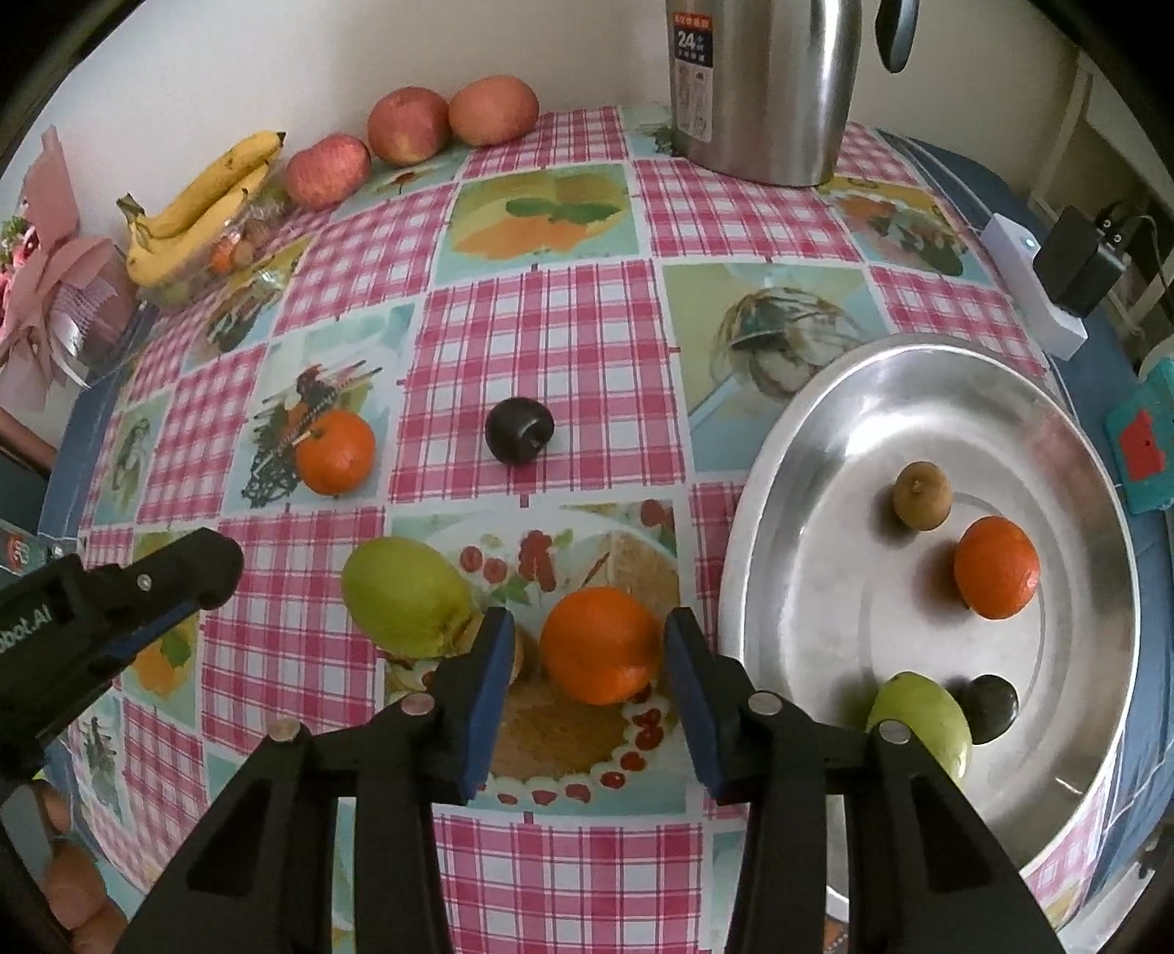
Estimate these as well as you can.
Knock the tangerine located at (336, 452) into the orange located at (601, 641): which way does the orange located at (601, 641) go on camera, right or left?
right

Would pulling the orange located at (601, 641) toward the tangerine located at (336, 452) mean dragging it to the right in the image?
no

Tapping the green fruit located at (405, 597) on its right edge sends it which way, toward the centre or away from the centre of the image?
away from the centre

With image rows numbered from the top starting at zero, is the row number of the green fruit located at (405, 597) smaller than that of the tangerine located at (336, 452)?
no

